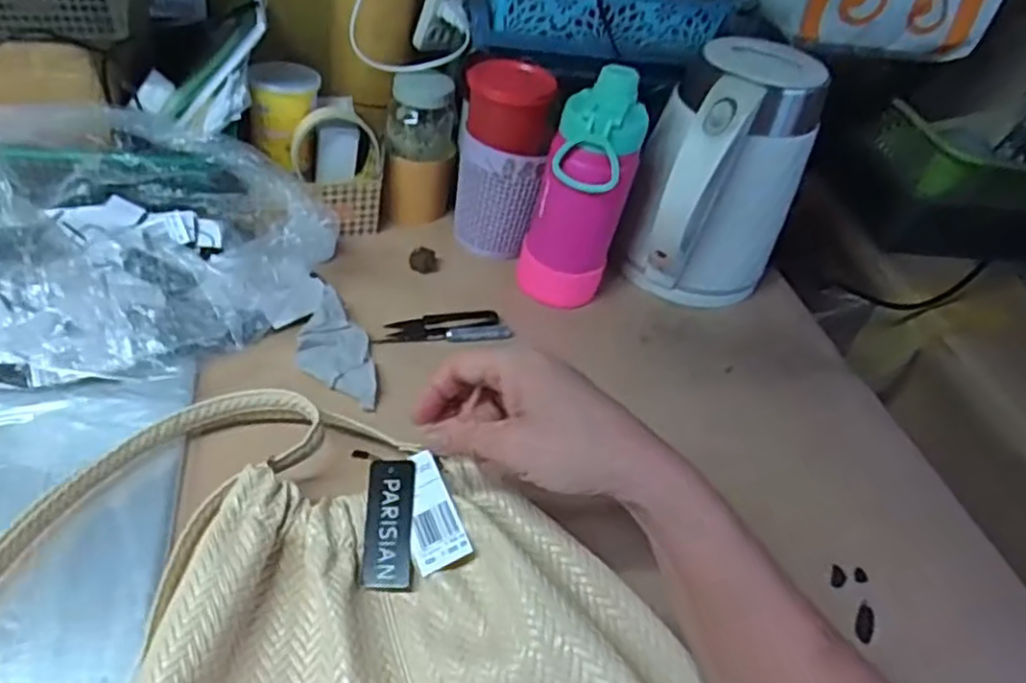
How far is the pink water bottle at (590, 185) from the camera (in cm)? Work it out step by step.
Edge pixels: (620, 63), (549, 307)
True size ≈ 21.7 cm
Apparent size = √((620 - 549)² + (307 - 63)²) = 254 px
Focal length ≈ 710 px
Depth = focal length · true size / apparent size = 710 · 21.7 / 254 = 60.7 cm
